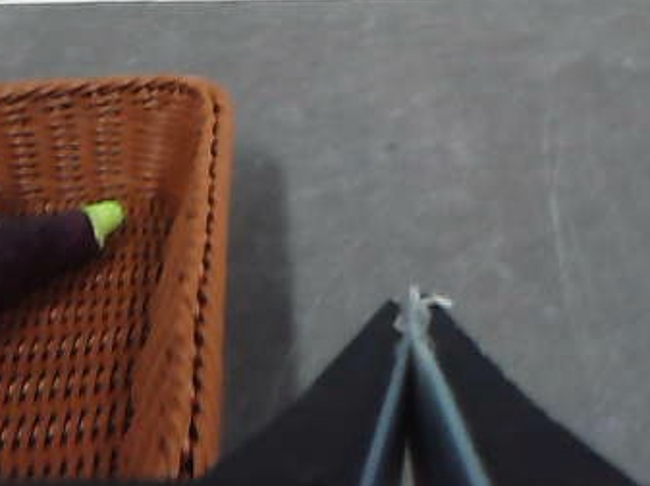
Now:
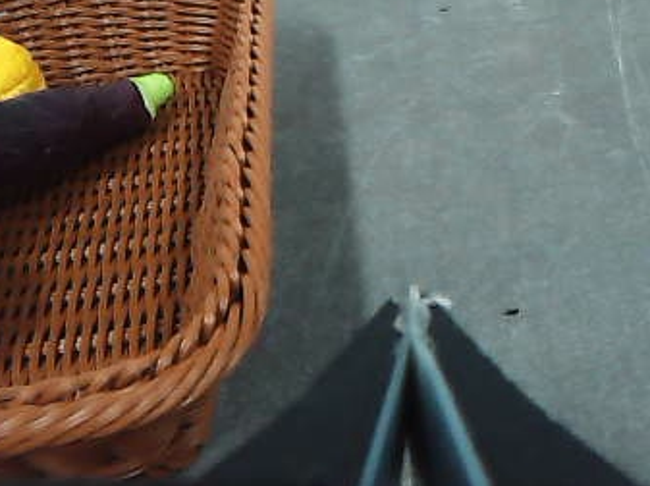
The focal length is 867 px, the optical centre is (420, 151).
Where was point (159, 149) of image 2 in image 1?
[104, 279]
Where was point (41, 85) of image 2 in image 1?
out of view
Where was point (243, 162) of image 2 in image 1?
[199, 316]
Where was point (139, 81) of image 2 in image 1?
[91, 211]
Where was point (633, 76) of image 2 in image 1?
[567, 231]
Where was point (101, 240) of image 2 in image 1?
[41, 375]
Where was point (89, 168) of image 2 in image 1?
[32, 296]
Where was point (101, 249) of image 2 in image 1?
[40, 385]
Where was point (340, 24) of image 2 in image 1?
[290, 154]
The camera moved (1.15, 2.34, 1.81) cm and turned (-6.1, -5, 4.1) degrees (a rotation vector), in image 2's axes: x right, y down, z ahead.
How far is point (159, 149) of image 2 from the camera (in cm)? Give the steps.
Same point in image 1: (104, 279)
Lens distortion: small
With the camera's turn undone = (104, 279) rotated by (6.1, 5, -4.1) degrees = (196, 202)
Shift in y = 202 − 149 = 53 px
Pixels from centre = 202 − 151 = 51 px
Depth = (focal length × move down − pixels from centre × move ahead) ÷ shift = (867 × 2.34 − 51 × 1.81) ÷ 53 = (2028.78 − 92.31) ÷ 53 = 1936.47 ÷ 53 = 36.5 cm
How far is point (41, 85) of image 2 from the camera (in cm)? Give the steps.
Same point in image 1: out of view, so can't triangulate
Depth by eye ≈ 37.5 cm
